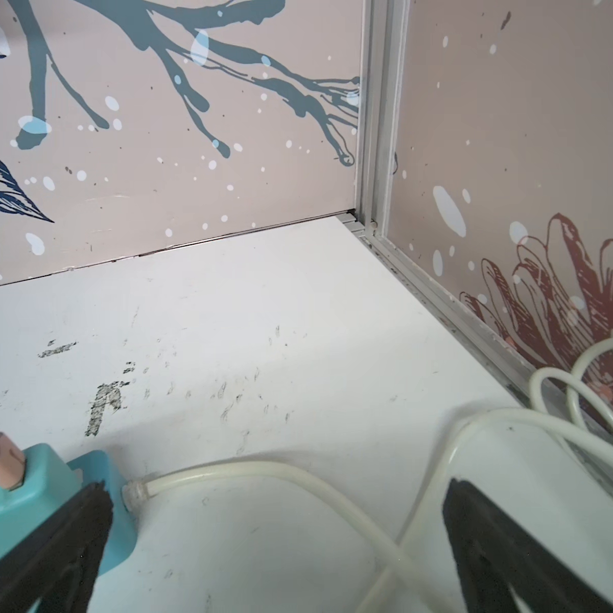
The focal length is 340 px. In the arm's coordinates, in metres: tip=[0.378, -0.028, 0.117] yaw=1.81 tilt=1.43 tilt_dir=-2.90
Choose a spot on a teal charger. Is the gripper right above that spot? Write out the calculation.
Teal charger: at (2, 494)
Going straight down, the gripper lands: below the image
Offset right in the image ≈ -0.111 m
Offset up in the image ≈ 0.021 m
Image right, in the arm's axes = (cos(yaw), sin(yaw)) = (cos(1.81), sin(1.81)) = (-0.237, 0.972)
Image up, in the arm's axes = (-sin(yaw), cos(yaw)) = (-0.972, -0.237)
Move = offset right × image right + offset up × image up = -0.111 × (-0.237, 0.972) + 0.021 × (-0.972, -0.237) = (0.006, -0.113) m
Target = tip + move = (0.378, -0.028) + (0.006, -0.113) = (0.384, -0.141) m
Distance to move = √(0.006² + (-0.113)²) = 0.113 m
Lined up (within 0.02 m)? 0.113 ≥ 0.02, so no
